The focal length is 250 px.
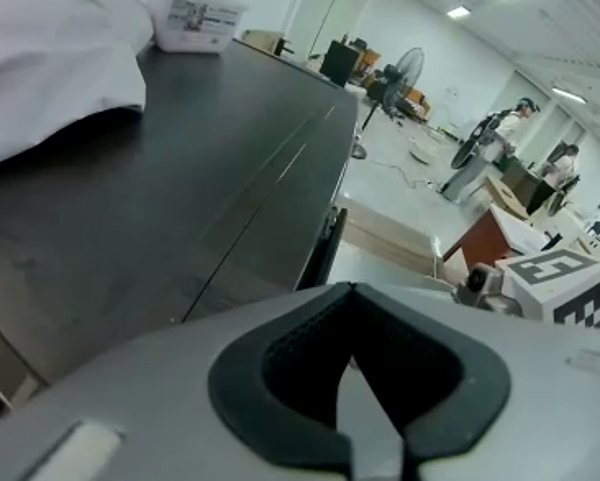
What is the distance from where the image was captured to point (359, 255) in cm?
140.2

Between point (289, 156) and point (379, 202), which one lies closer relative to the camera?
point (289, 156)

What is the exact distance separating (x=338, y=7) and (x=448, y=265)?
3.786m

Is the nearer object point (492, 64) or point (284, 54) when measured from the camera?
point (284, 54)

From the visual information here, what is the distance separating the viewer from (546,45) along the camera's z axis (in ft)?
6.269

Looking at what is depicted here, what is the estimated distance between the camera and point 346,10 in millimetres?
2972

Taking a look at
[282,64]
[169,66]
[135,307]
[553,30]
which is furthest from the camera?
[553,30]

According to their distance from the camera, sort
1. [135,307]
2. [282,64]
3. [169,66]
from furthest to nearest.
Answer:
[282,64] > [169,66] > [135,307]

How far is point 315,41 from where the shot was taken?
2.794 meters

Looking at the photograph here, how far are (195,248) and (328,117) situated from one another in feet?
0.901

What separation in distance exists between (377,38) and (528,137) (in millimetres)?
3938

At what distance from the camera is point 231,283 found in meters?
0.139

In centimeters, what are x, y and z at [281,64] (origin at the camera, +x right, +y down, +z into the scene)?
(-5.2, -34.9, 42.4)

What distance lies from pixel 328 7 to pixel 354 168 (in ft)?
7.510

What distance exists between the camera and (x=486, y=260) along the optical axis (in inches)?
49.51

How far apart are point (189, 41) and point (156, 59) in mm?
66

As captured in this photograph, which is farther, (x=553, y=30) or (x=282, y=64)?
(x=553, y=30)

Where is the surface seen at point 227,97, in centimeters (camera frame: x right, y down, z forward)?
(-9.3, -16.2, 26.1)

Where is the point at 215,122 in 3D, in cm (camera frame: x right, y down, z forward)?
(-8.6, -11.0, 22.2)

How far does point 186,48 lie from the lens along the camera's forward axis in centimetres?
29.1

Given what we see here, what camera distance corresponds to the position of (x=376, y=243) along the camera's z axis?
1.616 meters

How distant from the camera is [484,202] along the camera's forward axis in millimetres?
3108

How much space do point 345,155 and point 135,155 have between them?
0.204 m
